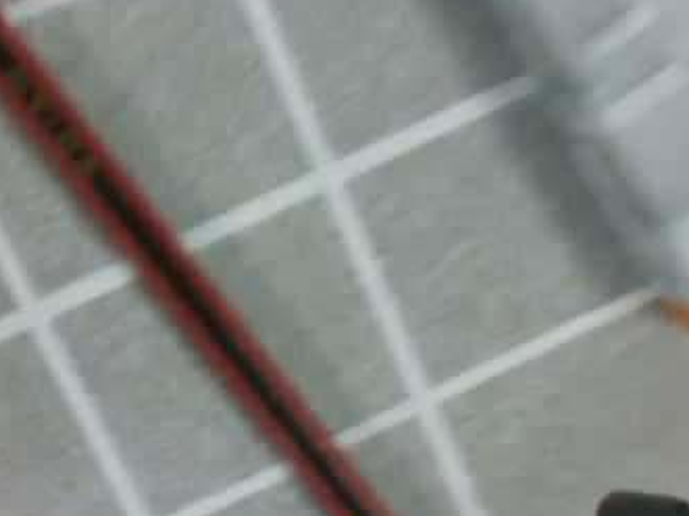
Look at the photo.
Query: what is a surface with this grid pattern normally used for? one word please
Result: flooring
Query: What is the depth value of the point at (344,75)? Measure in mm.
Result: 179 millimeters.
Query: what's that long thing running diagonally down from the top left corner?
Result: it's a long red strip with a dark band down the middle, though i can't tell exactly what it is.
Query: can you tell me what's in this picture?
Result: it's a blurry close-up of a gray tile-patterned surface with white lines, a long red and black strip running diagonally on the left, and a gray object in the upper right.
